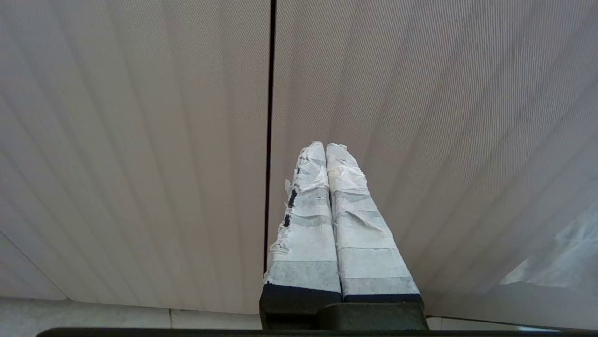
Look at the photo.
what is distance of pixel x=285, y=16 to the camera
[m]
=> Maybe 0.229 m.
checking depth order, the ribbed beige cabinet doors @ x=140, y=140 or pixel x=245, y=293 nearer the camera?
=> The closer one is the ribbed beige cabinet doors @ x=140, y=140.
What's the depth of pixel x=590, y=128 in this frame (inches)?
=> 11.3 in from the camera.
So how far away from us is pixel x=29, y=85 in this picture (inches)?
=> Somewhere near 11.0 in.
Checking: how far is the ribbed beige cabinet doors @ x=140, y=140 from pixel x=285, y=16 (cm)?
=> 20.1 cm
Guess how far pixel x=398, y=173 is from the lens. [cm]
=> The depth is 33.9 cm.
